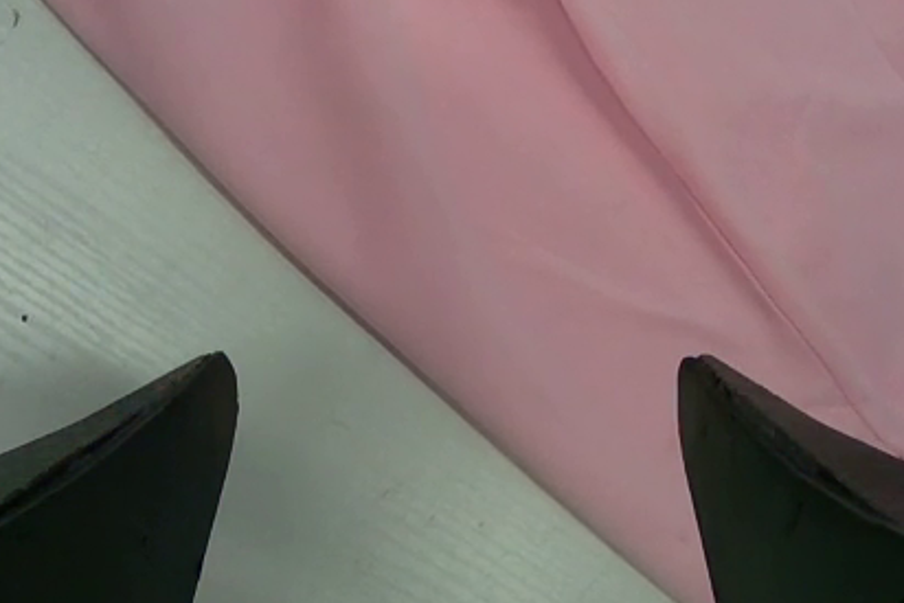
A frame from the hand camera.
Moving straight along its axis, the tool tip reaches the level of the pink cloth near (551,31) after 16.1 cm.
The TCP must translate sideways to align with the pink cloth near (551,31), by 2.4 cm to the right.
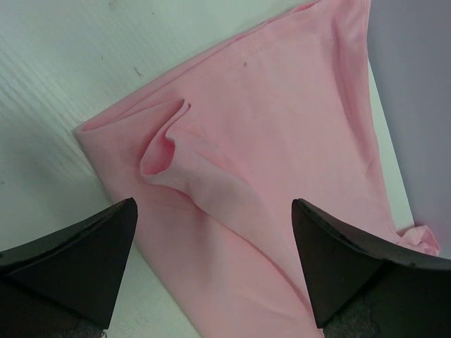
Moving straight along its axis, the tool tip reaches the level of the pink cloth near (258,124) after 10.6 cm.
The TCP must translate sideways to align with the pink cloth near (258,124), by 3.4 cm to the right.
